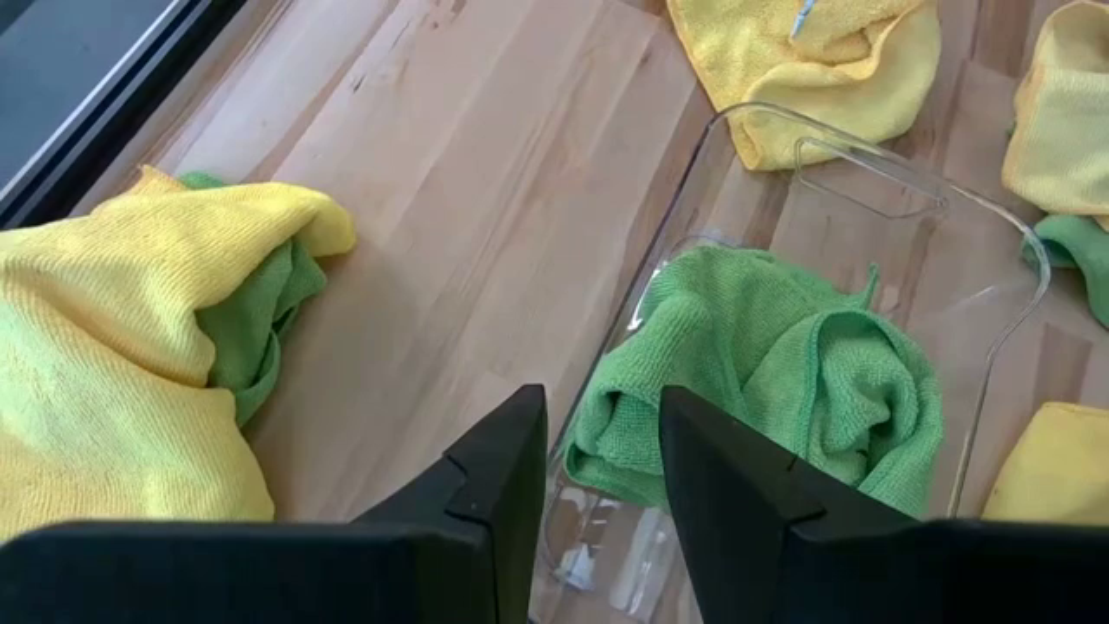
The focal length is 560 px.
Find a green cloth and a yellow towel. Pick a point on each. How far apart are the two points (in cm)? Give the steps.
Green cloth: pixel (756, 337), depth ≈ 27.7 cm
Yellow towel: pixel (125, 448), depth ≈ 24.4 cm
Offset across the image ≈ 29.2 cm
Depth offset = 27.7 - 24.4 = 3.3 cm
Straight-line distance = √(offset across the image² + depth offset²) = √(29.2² + 3.3²) = 29.4 cm
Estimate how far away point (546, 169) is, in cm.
37.4
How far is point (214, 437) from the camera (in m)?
0.253
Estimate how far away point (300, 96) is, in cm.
37.9
